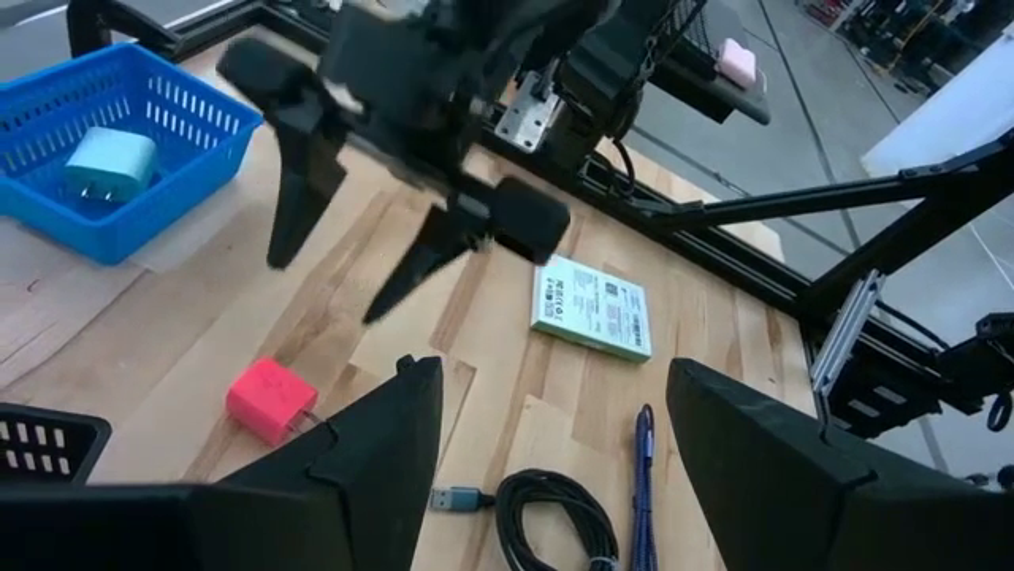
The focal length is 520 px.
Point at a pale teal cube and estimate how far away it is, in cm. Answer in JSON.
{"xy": [110, 159], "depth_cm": 33.8}
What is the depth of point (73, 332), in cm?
29.6
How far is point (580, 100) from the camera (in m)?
0.514
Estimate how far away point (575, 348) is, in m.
0.454
